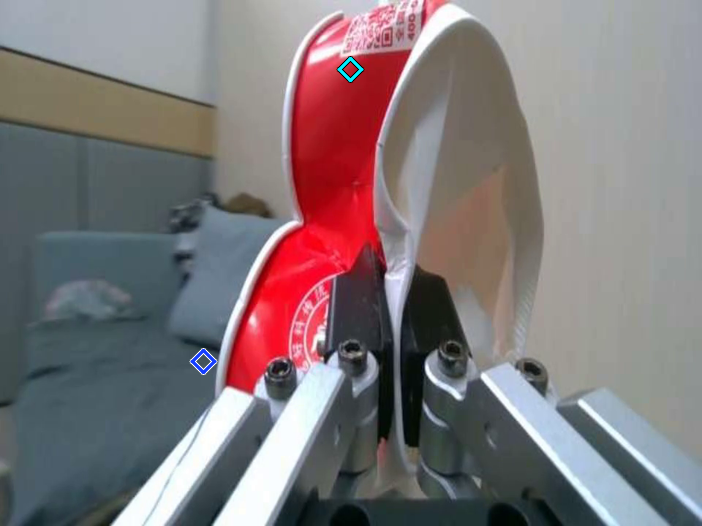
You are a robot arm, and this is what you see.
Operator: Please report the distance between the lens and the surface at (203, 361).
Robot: 0.994 metres
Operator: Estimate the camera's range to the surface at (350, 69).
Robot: 0.152 metres
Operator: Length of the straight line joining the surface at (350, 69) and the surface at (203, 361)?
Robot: 0.975 metres
